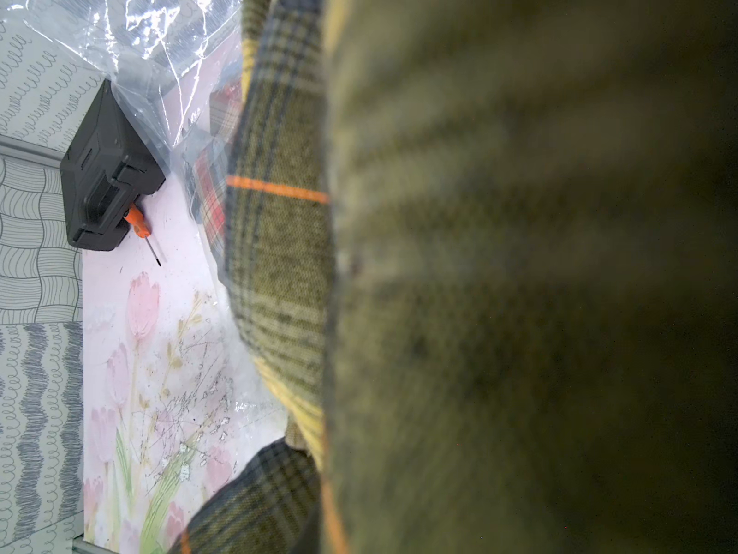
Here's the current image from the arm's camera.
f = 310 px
what depth is the point at (32,130) at
25.8 inches
Where along the depth axis is the point at (194,274), counting from the camera?
19.0 inches
Along the viewing direction, how far away is the point at (78,74)?
21.5 inches
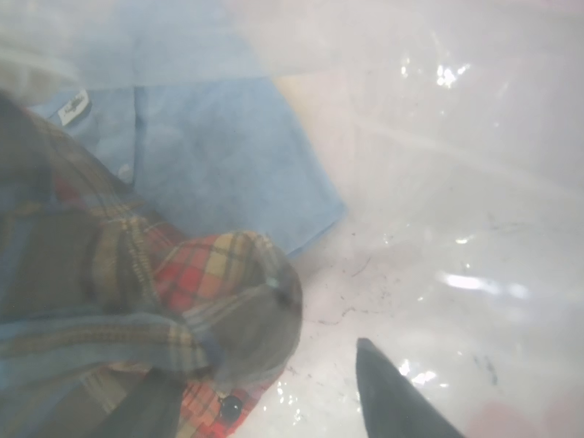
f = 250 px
what depth is the blue shirt located at (225,152) at
6.5 inches
Where along the depth axis is the point at (392,190), counting from the camera?
5.8 inches
Along the viewing direction, how far away is the point at (461,204)?
5.4 inches
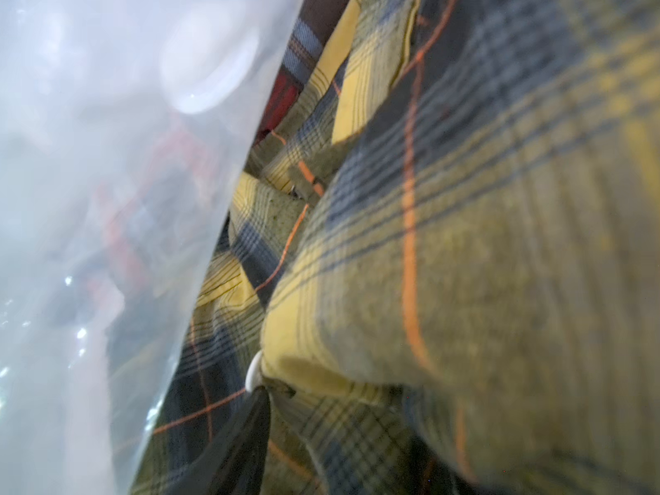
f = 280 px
what depth is the point at (393,442) at
2.7 inches
Where along the depth axis is the point at (515,78), counting from the camera?
1.8 inches
Along the viewing direction, how far away is the point at (266,412)?
3.4 inches
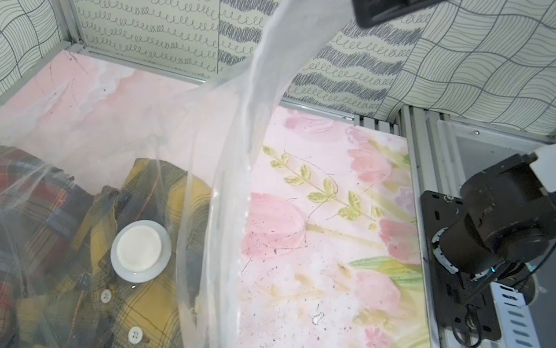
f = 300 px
what depth is the point at (411,306) at
15.5 inches
Where along the depth axis is the point at (488,253), counting from the camera?
15.2 inches
Along the viewing direction, how far away is the point at (434,30)?
22.0 inches
